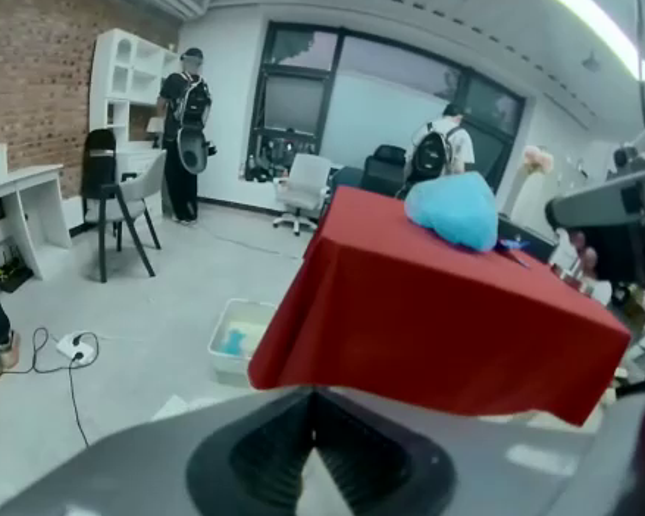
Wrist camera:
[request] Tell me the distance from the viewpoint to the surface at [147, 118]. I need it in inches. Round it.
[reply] about 79 inches
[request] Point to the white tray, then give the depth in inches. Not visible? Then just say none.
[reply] [237, 338], 38 inches
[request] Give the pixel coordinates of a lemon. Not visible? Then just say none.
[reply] none
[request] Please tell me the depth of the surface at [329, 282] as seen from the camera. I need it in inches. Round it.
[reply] about 10 inches
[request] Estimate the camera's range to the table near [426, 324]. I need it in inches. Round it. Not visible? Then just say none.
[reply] about 11 inches
